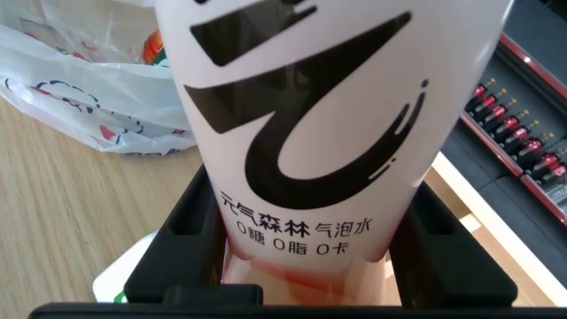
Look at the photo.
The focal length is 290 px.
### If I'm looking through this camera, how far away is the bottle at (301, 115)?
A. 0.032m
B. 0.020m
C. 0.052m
C. 0.052m

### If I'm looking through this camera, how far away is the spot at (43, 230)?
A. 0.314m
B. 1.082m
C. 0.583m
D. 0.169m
D. 0.169m

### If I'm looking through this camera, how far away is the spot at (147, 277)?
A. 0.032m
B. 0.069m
B. 0.069m

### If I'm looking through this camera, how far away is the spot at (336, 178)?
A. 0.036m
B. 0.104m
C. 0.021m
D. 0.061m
D. 0.061m

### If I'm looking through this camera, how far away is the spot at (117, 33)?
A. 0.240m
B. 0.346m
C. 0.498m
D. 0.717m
B. 0.346m

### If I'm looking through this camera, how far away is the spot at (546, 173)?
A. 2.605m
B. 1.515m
B. 1.515m

